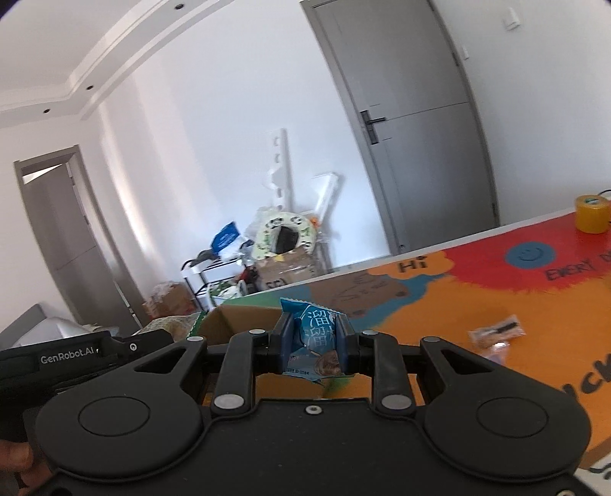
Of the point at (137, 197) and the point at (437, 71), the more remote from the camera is the point at (137, 197).
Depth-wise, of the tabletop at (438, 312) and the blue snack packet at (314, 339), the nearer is the blue snack packet.
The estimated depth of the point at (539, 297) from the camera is 0.28 meters.
